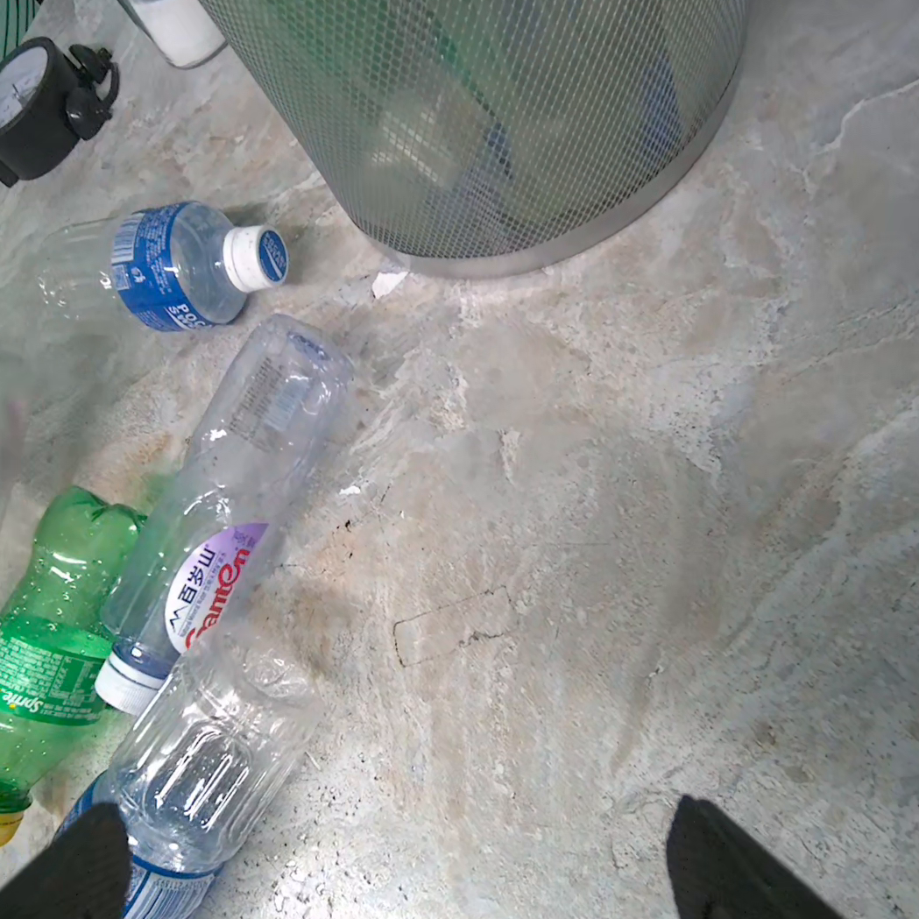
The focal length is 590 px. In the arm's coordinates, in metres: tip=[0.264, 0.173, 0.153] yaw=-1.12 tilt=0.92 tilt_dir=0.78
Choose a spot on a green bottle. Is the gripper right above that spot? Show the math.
Green bottle: at (35, 711)
Where the gripper would land: (540, 788)
Offset right in the picture ≈ -0.219 m
Offset up in the picture ≈ 0.028 m
Picture right, in the arm's axes = (cos(yaw), sin(yaw)) = (cos(-1.12), sin(-1.12)) = (0.436, -0.900)
Picture up, in the arm's axes = (-sin(yaw), cos(yaw)) = (0.900, 0.436)
Move = offset right × picture right + offset up × picture up = -0.219 × (0.436, -0.900) + 0.028 × (0.900, 0.436) = (-0.070, 0.209) m
Goal = tip + move = (0.264, 0.173) + (-0.070, 0.209) = (0.194, 0.382) m
Distance to move = √((-0.070)² + 0.209²) = 0.220 m
Lined up (within 0.02 m)? 0.220 ≥ 0.02, so no
